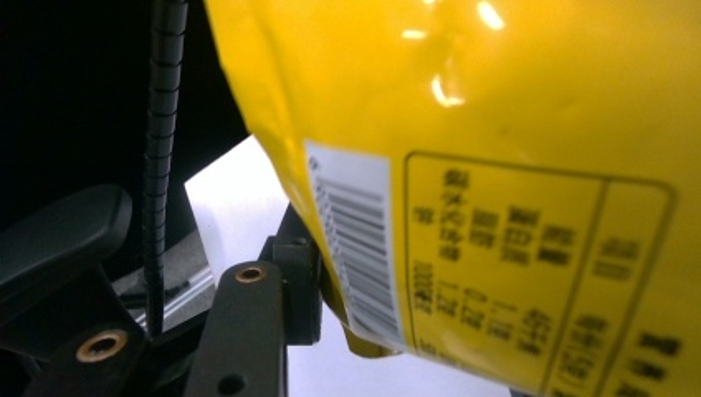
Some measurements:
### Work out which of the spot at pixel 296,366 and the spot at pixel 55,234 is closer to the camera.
The closer one is the spot at pixel 296,366.

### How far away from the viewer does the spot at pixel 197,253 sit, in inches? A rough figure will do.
About 54 inches.

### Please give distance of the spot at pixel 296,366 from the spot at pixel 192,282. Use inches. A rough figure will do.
About 47 inches, straight-line.

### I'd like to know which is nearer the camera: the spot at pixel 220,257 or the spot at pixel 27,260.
The spot at pixel 27,260, it seems.

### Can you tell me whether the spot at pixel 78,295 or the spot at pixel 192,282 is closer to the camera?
The spot at pixel 78,295 is in front.

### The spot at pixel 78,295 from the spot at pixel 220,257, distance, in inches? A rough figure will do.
Close to 4 inches.

